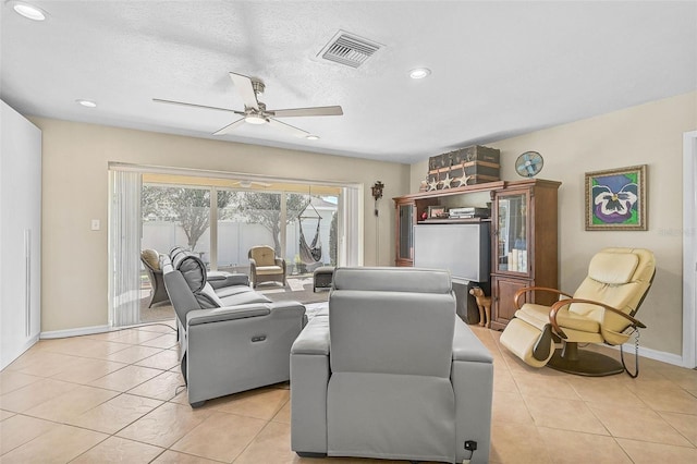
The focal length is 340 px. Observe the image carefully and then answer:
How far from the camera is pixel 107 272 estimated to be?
12.8 feet

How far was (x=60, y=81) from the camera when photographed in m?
2.71

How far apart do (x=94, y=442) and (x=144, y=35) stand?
92.0 inches

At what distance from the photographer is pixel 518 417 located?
2104 millimetres

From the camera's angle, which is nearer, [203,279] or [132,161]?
[203,279]

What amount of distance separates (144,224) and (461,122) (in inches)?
184

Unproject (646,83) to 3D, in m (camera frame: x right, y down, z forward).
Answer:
(2.34, -1.17, 2.68)

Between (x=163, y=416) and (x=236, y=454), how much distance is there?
0.68 meters

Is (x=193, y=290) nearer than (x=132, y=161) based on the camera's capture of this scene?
Yes

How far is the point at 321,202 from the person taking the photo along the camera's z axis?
259 inches

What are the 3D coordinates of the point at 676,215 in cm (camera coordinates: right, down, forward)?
(282, -15, 293)

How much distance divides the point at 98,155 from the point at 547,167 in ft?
16.7

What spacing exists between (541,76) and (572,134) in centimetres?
144

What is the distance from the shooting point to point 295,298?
18.6 ft

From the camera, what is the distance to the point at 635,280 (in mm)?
2773

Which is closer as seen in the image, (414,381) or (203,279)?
(414,381)

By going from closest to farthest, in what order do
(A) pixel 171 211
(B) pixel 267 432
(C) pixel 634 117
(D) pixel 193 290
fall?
(B) pixel 267 432 → (D) pixel 193 290 → (C) pixel 634 117 → (A) pixel 171 211

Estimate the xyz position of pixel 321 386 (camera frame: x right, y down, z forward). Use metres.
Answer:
(-0.13, 0.74, 1.64)

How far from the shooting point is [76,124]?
12.2 ft

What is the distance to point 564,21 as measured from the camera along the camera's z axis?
189 centimetres

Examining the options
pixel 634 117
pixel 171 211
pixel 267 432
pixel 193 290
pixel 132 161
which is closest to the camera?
pixel 267 432

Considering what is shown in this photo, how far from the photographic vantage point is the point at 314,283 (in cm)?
593

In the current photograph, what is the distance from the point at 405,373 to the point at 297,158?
397cm
